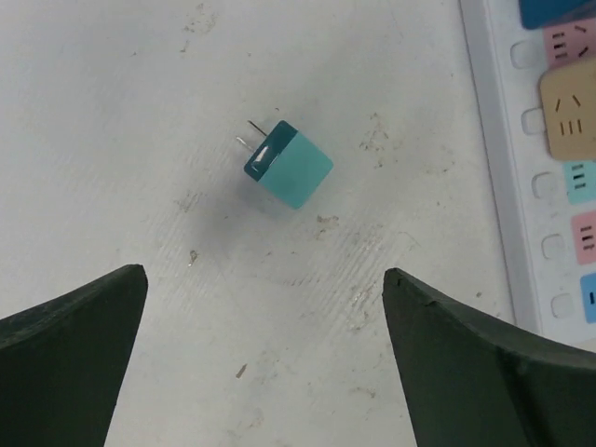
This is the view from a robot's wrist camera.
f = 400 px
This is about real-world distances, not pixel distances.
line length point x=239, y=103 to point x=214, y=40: 44 mm
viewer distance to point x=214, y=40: 267 mm
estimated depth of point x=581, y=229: 275 mm
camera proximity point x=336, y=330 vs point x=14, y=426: point x=14, y=426
